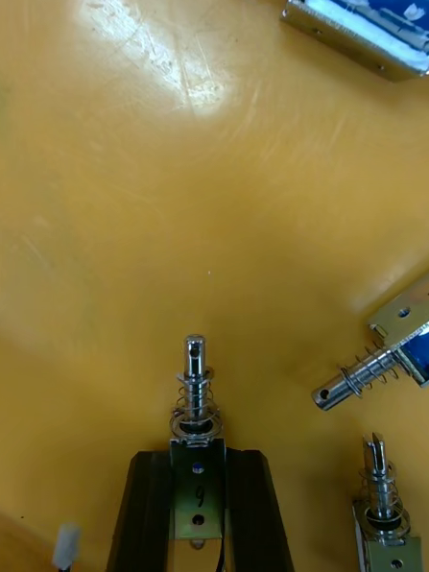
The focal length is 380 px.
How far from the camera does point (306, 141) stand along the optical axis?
0.087 meters

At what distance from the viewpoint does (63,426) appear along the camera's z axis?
0.104 m

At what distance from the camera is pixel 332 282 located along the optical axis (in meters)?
0.095

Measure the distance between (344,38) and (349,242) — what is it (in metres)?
0.043

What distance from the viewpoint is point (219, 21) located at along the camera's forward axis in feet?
0.265

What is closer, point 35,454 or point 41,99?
point 41,99

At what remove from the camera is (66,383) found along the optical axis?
10.1 centimetres

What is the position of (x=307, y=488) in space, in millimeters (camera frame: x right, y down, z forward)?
(27, 59, 109)

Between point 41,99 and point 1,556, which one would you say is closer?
point 41,99

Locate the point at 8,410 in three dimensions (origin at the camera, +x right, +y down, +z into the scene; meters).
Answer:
(-0.058, 0.035, 0.102)

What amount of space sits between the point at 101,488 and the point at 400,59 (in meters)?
0.128

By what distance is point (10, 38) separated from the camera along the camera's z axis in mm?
81

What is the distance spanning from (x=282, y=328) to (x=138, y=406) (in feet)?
0.146

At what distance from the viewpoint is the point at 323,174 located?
0.089 metres

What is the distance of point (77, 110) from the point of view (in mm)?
85

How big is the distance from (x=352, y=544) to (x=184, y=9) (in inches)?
5.91

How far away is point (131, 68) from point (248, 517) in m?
0.100

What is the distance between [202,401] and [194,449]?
0.040 feet

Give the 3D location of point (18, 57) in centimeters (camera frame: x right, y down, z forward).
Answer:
(-4.4, -5.1, 8.2)

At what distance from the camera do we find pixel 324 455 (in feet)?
0.350
